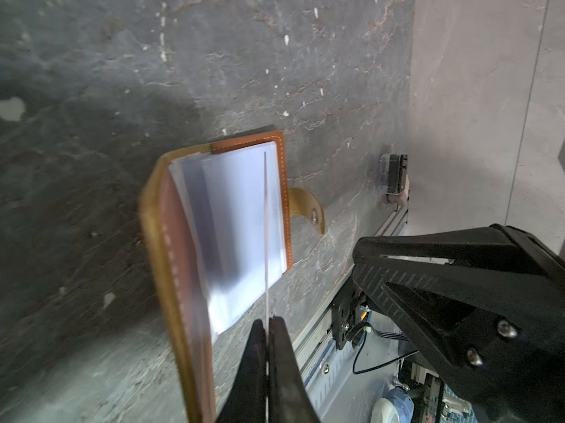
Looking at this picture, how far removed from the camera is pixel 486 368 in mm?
118

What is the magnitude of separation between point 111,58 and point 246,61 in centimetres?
7.5

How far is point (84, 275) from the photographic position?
0.089 m

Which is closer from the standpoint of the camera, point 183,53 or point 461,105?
point 183,53

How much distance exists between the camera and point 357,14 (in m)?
0.249

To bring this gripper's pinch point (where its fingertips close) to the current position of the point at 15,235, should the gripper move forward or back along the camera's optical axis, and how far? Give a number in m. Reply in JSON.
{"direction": "back", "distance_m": 0.023}

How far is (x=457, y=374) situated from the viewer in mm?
126

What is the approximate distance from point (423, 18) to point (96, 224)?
63.3 centimetres

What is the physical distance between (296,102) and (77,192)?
0.501ft

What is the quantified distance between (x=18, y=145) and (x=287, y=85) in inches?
5.95

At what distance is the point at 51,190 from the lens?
7.8 centimetres

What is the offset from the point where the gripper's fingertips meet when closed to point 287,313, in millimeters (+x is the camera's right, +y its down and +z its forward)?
(10, 38, 120)

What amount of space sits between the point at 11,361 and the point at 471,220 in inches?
26.67

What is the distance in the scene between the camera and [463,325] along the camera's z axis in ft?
0.429

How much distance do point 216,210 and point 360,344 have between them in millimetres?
371

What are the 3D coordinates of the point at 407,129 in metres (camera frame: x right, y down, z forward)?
(0.256, -0.159, 0.498)

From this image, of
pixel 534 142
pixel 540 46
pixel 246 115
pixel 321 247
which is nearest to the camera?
pixel 246 115

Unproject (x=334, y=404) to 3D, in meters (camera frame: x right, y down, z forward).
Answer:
(0.070, 0.245, 0.339)

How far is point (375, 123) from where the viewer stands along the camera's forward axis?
0.339m

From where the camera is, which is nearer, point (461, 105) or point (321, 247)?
point (321, 247)

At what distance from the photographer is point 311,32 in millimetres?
187

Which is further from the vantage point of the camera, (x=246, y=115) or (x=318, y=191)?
(x=318, y=191)

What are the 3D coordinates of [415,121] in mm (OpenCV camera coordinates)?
(291, -187, 534)

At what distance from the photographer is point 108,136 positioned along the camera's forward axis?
0.291 ft

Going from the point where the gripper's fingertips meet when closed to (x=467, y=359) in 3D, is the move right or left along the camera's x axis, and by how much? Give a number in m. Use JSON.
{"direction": "right", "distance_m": 0.096}

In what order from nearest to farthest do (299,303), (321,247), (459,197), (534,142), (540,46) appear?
(299,303) < (321,247) < (540,46) < (534,142) < (459,197)

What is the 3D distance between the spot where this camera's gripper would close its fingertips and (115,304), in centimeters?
6.7
